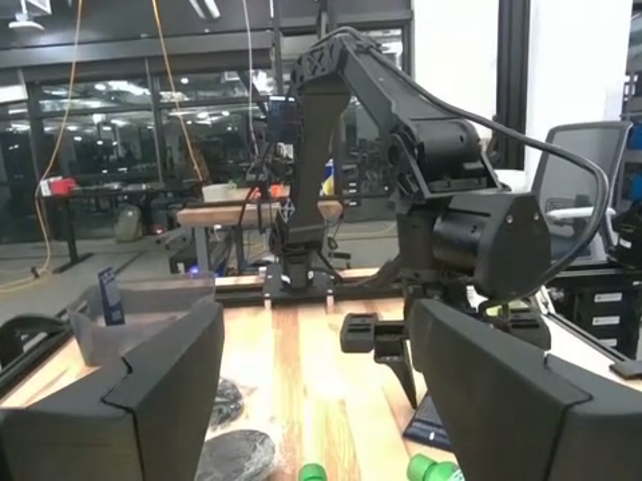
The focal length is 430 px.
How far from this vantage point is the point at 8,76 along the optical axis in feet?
12.90

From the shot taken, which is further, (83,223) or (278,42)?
(83,223)

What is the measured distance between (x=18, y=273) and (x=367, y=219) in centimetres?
326.3

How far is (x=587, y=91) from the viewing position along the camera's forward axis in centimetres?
342.9

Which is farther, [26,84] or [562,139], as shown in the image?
[26,84]

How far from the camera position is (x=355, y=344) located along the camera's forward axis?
16.42 inches

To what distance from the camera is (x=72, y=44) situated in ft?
12.73

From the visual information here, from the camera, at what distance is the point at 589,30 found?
337.8 cm

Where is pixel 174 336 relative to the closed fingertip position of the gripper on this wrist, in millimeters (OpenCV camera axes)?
(-29, -2, -29)

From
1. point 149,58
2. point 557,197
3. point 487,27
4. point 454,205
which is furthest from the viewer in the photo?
point 149,58

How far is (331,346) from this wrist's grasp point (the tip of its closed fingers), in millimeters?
496

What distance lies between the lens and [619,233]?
0.85 metres

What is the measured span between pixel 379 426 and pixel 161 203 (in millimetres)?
3713

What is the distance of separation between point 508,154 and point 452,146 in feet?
1.31

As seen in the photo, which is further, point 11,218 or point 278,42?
point 11,218

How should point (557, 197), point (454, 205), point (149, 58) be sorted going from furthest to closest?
point (149, 58), point (557, 197), point (454, 205)

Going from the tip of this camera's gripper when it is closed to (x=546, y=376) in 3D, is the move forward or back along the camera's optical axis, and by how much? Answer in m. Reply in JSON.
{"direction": "back", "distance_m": 0.041}

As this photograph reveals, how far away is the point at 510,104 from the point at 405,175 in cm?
41.9

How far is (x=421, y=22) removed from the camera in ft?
11.74

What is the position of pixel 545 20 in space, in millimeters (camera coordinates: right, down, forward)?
(1703, -1681, 3447)

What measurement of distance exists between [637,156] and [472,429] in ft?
14.26

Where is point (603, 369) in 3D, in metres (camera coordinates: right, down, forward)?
(0.317, 0.145, 0.509)

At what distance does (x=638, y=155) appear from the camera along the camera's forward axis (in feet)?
11.81

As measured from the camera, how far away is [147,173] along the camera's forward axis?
4059mm

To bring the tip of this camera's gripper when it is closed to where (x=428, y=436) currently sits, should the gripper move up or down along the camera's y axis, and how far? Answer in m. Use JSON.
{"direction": "down", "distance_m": 0.156}

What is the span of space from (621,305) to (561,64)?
3.31 m

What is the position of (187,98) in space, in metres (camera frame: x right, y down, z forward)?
(-1.226, -1.309, 3.899)
